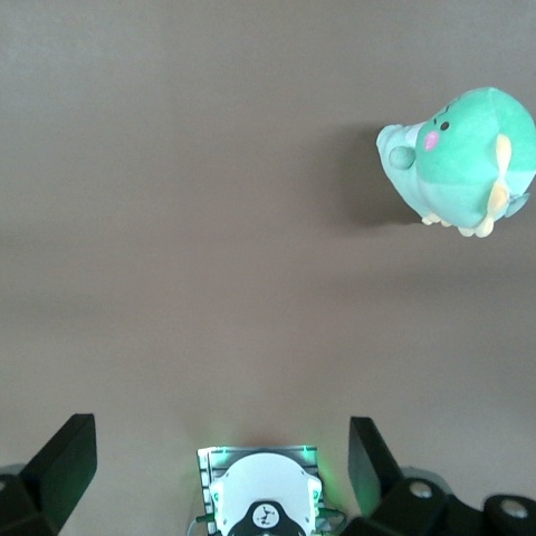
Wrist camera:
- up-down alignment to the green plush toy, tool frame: up by 4.9 inches
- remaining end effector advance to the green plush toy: 8.9 inches
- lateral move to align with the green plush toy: right by 7.6 inches
